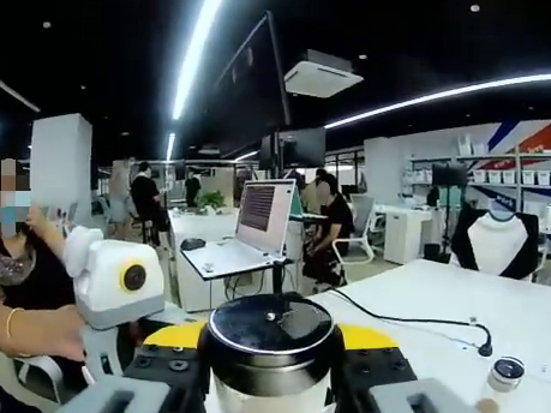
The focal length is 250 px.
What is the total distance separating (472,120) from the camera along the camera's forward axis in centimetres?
391.3

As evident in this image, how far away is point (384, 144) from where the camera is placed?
553.4 cm

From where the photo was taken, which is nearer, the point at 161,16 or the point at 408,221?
the point at 161,16

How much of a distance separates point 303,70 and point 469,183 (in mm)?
3953

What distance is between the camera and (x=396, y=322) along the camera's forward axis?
1.768 ft

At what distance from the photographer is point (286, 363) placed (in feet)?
0.245

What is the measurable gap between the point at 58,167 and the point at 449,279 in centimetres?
568.0

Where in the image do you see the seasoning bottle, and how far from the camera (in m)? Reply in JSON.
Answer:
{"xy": [271, 387], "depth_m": 0.076}

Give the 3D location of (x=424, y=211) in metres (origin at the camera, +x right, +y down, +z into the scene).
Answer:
(2.237, 0.072, 3.329)

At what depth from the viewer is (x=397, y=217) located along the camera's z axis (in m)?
3.217

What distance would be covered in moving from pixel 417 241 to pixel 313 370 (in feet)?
12.434

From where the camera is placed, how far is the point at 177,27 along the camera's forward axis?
2030 millimetres

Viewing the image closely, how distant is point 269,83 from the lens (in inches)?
24.16

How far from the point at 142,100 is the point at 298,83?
8.960 feet

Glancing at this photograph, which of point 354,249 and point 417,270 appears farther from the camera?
point 354,249

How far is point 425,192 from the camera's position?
5.045 metres

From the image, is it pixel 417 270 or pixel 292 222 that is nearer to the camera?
pixel 417 270

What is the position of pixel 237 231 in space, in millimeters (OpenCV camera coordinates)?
(-158, 101, 1031)
